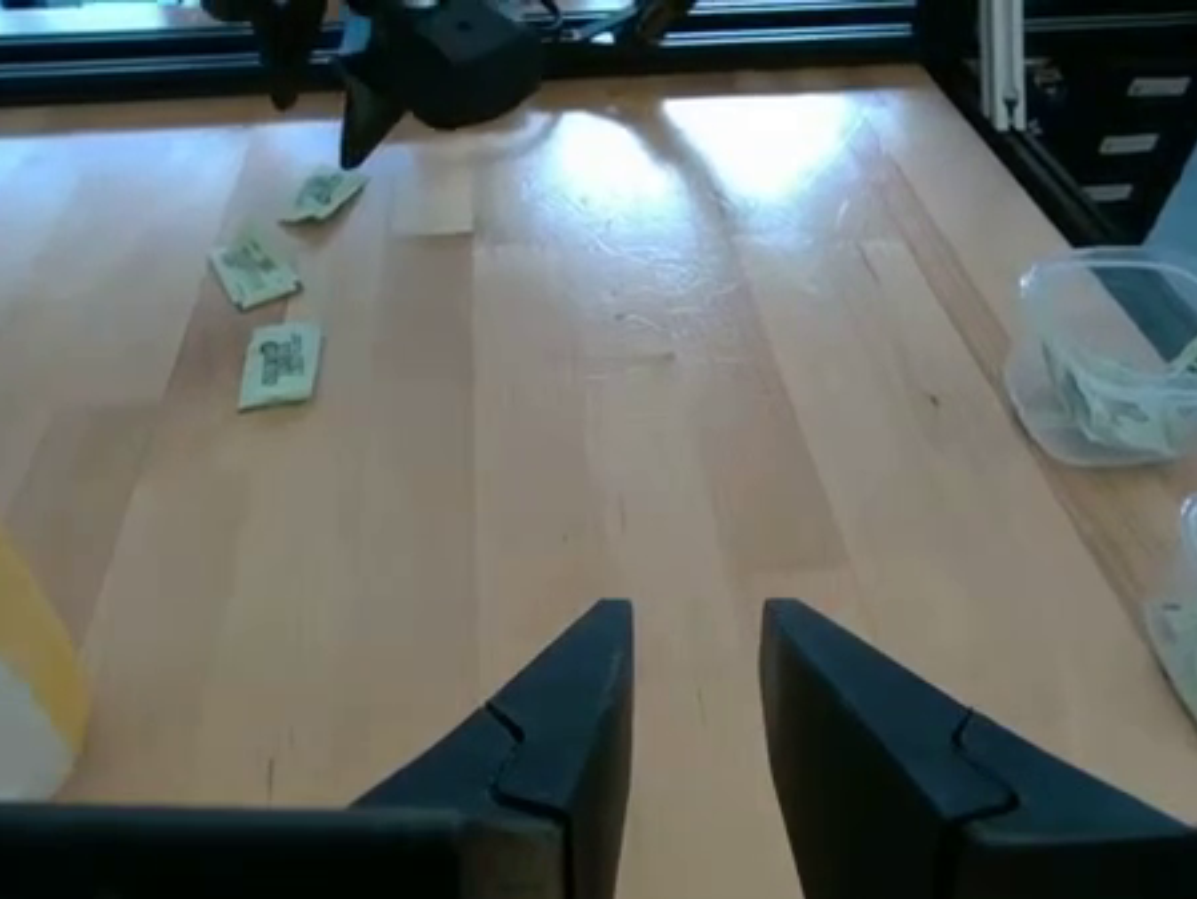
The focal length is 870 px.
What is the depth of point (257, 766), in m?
0.28
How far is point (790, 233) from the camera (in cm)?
48.0
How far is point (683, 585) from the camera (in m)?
0.32
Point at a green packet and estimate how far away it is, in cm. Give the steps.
Pixel: (283, 350)
Edges: (243, 366), (315, 366)
Span in the image = 315 - 243 = 72 px
Real span ≈ 3.4 cm
Distance from the camera = focal length × real span / span in the image = 870 × 3.4 / 72 = 41.1 cm
